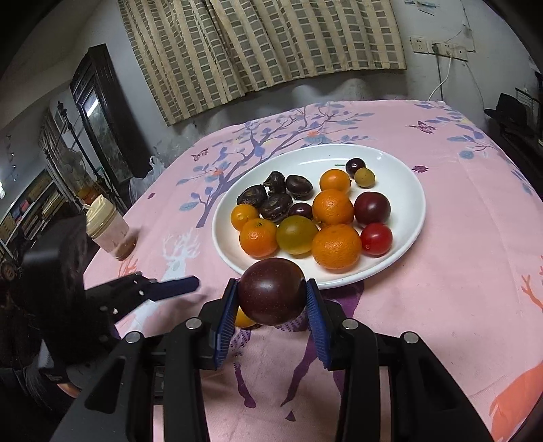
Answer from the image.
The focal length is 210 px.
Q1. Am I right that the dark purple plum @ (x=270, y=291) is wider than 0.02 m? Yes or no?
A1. yes

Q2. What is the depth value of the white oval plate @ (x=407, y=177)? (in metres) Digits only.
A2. 0.209

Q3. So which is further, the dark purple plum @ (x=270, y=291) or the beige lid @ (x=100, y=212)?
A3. beige lid

